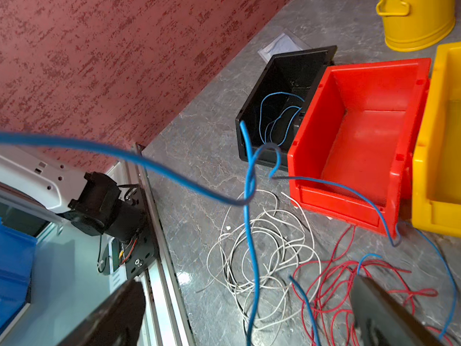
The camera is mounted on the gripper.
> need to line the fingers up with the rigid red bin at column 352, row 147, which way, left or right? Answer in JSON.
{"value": "right"}
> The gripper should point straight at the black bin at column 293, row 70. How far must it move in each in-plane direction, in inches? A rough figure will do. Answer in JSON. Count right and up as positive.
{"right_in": 3, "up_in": 1}
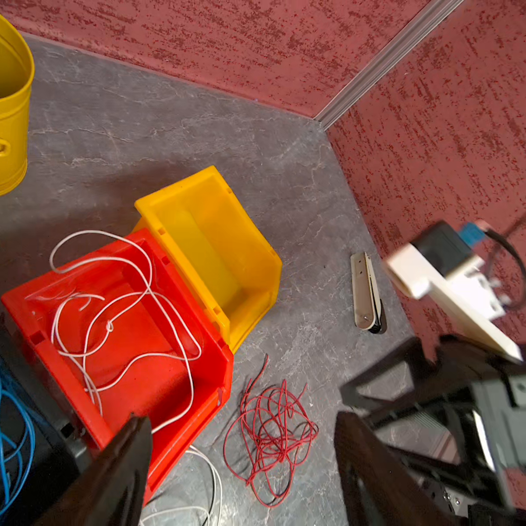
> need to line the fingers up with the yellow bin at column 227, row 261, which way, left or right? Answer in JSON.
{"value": "left"}
